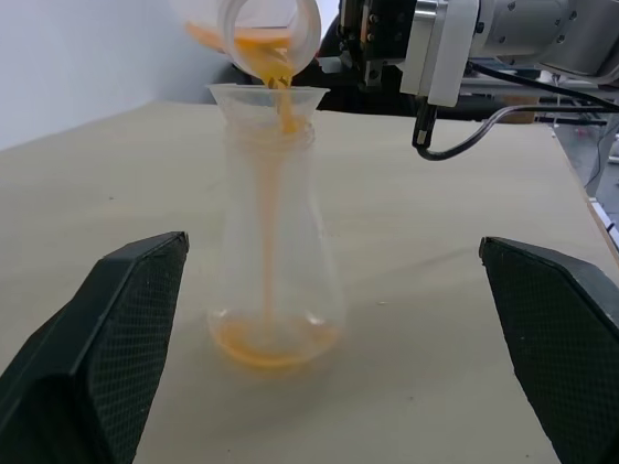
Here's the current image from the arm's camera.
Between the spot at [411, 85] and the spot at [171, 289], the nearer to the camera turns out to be the spot at [171, 289].
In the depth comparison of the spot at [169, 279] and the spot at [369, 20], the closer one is the spot at [169, 279].
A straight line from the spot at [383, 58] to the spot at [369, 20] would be 0.8 inches long.
